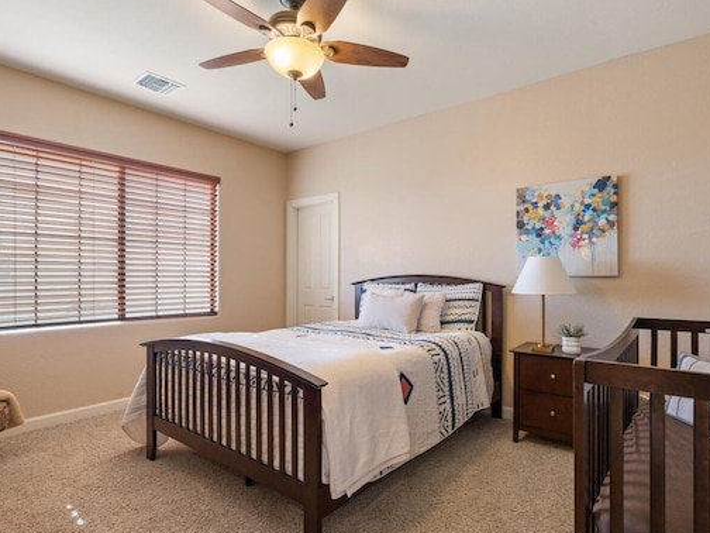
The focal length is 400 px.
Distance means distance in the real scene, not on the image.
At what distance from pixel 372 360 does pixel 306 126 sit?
281 centimetres

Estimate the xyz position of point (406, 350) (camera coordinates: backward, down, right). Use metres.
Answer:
(-2.29, 0.48, 0.30)

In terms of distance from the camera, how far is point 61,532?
1841 millimetres

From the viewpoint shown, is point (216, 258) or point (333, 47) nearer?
point (333, 47)

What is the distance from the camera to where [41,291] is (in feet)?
10.5

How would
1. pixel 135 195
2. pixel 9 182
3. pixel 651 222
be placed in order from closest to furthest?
pixel 651 222
pixel 9 182
pixel 135 195

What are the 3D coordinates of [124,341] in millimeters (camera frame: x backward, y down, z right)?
(-3600, 656, -1975)

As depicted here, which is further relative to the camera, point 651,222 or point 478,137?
point 478,137

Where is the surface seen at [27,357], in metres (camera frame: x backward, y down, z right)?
(-3.10, 0.67, -2.39)

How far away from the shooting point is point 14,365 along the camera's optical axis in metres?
3.05

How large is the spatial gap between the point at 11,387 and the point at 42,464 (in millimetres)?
842

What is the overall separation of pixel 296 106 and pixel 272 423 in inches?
109

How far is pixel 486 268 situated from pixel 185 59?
269cm

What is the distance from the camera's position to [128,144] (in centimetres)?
366

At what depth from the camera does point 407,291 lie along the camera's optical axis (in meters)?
3.56

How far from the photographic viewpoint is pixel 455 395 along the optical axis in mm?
2523

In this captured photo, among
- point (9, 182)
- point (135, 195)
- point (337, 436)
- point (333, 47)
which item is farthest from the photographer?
point (135, 195)

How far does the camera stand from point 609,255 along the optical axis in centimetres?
267

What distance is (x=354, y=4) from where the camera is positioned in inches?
88.7

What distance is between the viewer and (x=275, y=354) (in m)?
2.08

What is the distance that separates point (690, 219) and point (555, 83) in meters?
1.35

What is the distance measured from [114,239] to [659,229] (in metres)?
4.18

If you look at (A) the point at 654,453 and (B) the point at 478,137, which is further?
(B) the point at 478,137
